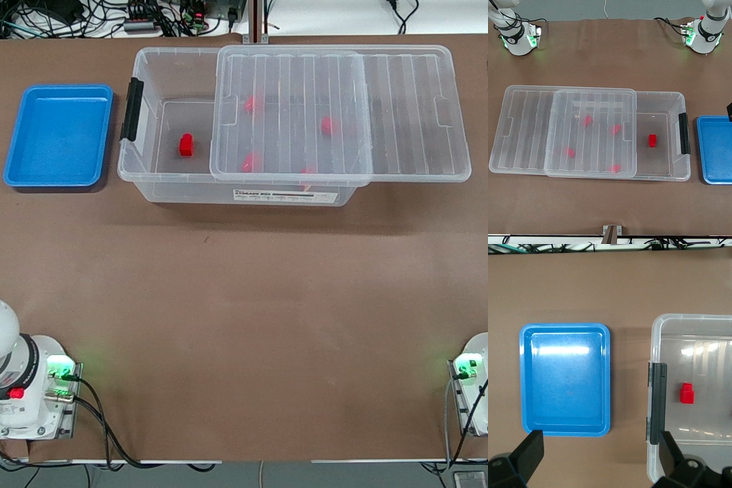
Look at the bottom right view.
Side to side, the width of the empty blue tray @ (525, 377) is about 26.5 cm.
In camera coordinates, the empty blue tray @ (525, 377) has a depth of 58.2 cm.
